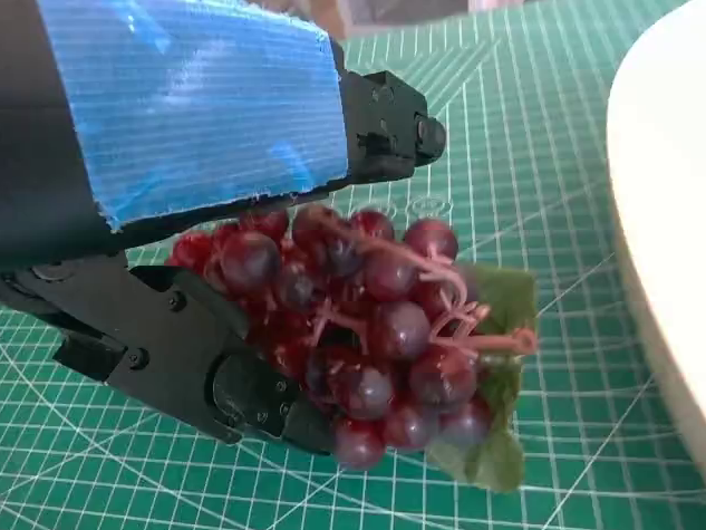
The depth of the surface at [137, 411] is 0.179 metres.
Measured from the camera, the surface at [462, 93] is 0.261 metres away.
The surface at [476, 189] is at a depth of 0.210 metres.
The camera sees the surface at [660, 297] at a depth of 0.095 metres.
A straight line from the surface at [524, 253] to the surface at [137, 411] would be 0.173 metres long.
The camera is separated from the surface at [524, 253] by 0.181 metres.
